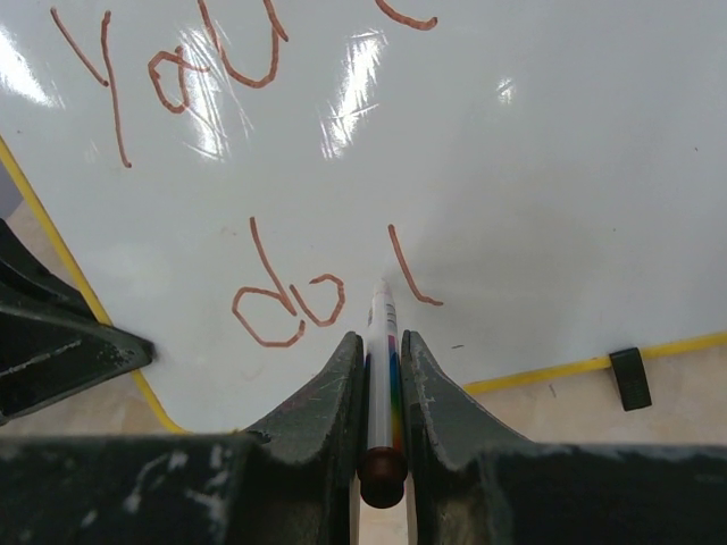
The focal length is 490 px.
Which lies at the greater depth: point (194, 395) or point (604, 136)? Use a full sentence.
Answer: Ranking point (194, 395) and point (604, 136) by depth, the farther comes out as point (194, 395).
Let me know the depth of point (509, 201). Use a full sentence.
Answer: In camera coordinates, point (509, 201) has a depth of 20.9 centimetres.
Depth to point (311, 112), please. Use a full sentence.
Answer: Measured from the camera, point (311, 112) is 20.8 centimetres away.
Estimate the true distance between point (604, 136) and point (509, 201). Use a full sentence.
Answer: A string stretched from point (604, 136) to point (509, 201) would measure 4.6 centimetres.
